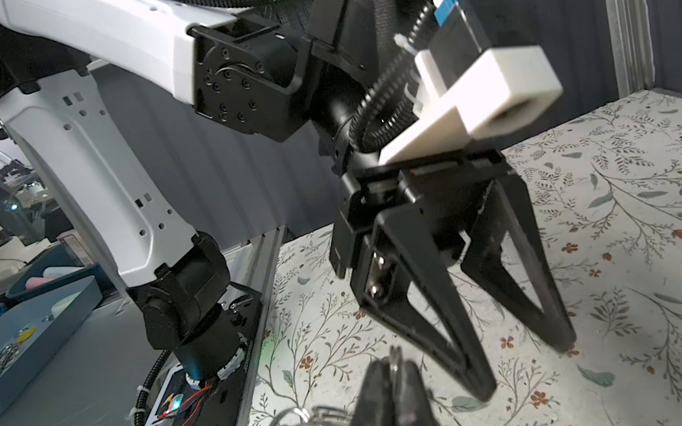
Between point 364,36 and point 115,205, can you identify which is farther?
point 115,205

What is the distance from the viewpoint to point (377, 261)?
0.642 feet

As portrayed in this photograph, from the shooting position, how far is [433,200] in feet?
0.633

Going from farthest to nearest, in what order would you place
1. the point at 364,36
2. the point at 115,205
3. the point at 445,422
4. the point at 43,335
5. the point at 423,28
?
the point at 43,335, the point at 115,205, the point at 445,422, the point at 364,36, the point at 423,28

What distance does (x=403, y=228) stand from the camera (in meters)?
0.179

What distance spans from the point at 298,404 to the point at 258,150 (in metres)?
0.438

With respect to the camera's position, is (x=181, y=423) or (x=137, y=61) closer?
(x=137, y=61)

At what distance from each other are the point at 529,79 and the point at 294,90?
0.155 meters

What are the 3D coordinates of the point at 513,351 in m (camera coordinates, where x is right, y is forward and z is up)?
(0.156, 0.359, -0.114)

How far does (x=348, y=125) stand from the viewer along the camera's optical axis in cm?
24.6

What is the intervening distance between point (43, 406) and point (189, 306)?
1.087ft

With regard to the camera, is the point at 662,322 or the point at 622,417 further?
the point at 662,322

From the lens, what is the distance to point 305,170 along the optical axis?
760 millimetres

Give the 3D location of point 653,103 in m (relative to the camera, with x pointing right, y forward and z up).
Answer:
(0.519, 0.584, 0.168)

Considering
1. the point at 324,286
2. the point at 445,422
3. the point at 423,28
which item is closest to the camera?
the point at 423,28

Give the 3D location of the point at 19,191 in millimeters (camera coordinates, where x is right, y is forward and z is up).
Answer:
(-829, 1177, 66)

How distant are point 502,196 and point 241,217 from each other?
654 millimetres

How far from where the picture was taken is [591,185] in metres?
0.492

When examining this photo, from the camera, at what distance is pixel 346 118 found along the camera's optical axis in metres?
0.252

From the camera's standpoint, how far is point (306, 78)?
25.5 cm

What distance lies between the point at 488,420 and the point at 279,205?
545 millimetres

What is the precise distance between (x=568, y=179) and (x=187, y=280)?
0.489 metres

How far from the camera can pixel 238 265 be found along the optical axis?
2.419 feet
